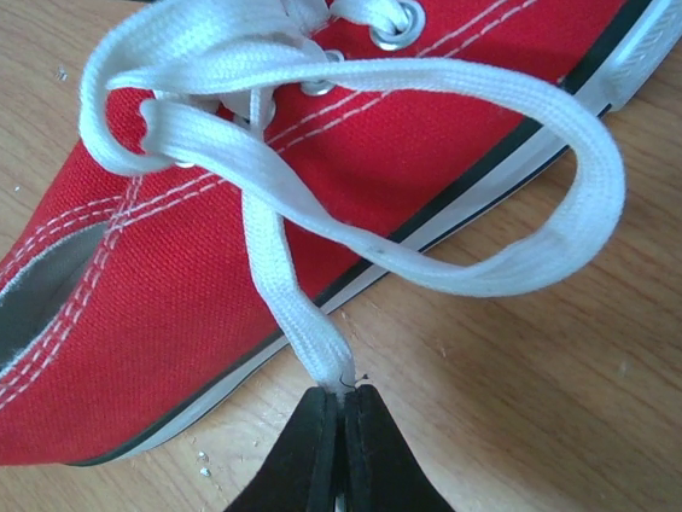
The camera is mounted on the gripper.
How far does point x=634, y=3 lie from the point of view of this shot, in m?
Roughly 0.082 m.
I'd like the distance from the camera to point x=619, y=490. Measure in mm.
Roughly 106 mm.
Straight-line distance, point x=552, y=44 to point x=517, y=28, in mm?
Roughly 7 mm.
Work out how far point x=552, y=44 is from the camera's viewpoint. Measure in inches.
Roughly 3.2 in.
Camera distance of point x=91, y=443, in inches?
Roughly 4.5 in.
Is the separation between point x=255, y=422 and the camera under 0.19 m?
Yes.
